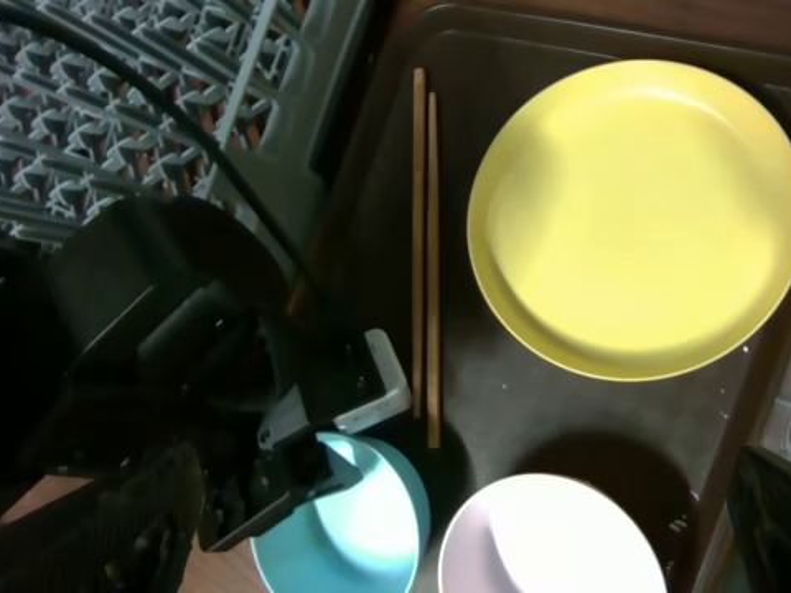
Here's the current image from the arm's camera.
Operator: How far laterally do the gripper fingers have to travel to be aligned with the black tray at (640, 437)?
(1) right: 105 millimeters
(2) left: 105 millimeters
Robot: (1)
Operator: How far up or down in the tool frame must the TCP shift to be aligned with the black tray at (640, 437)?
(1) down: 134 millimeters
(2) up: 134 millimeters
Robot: (1)
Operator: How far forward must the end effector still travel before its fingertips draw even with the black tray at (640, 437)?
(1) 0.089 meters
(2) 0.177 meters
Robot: (2)
